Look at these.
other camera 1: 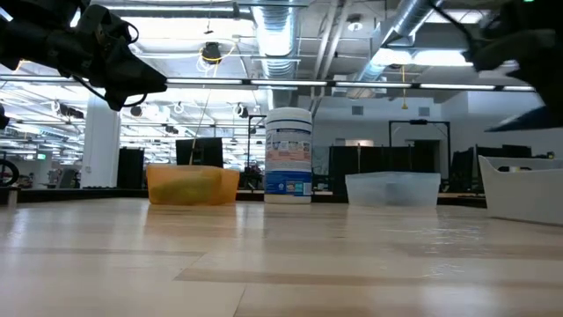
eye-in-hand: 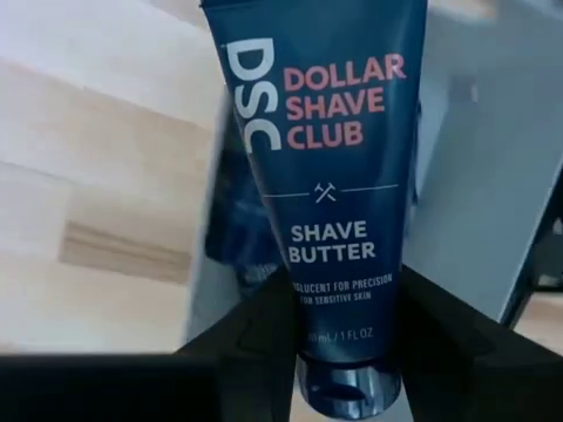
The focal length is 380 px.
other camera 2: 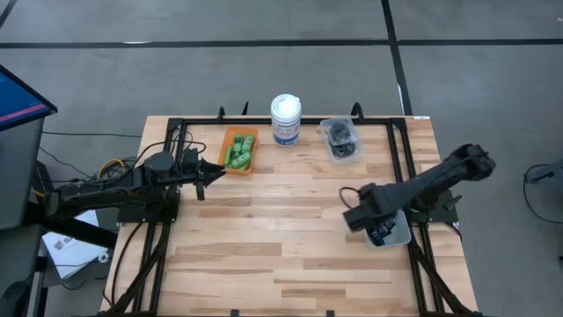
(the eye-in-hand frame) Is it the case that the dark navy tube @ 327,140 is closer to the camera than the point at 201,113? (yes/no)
yes
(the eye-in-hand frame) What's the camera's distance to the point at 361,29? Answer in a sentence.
The image puts the point at 361,29 at a depth of 6.1 cm.
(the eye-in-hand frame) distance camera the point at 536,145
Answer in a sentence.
The camera sees the point at 536,145 at a depth of 16.0 cm.
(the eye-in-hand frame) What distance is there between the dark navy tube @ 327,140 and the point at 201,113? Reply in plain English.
Straight-line distance, the dark navy tube @ 327,140 to the point at 201,113: 13.9 cm.
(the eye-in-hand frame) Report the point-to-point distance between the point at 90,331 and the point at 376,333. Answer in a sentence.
The segment joining the point at 90,331 and the point at 376,333 has a length of 18.8 cm.
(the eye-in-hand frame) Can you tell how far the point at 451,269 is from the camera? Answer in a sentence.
The image puts the point at 451,269 at a depth of 18.9 cm.
